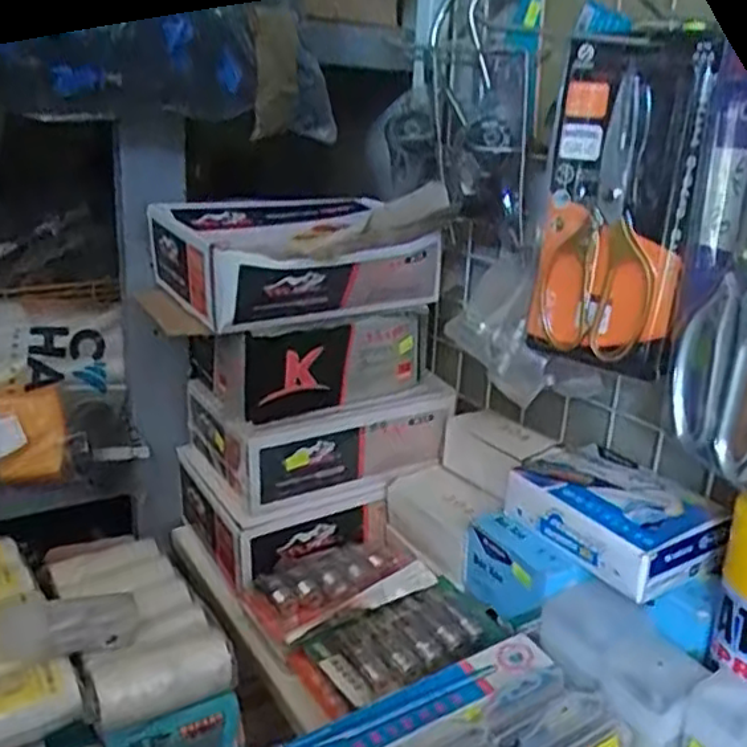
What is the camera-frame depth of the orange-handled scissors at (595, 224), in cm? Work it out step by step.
Edges: (628, 69), (610, 363)
Actual size across the line of sight ≈ 21.7 cm
Size in the image = √((628 - 610)² + (363 - 69)²) = 295 px
Focal length ≈ 780 px
Depth = focal length × actual size / size in the image = 780 × 21.7 / 295 = 57.4 cm
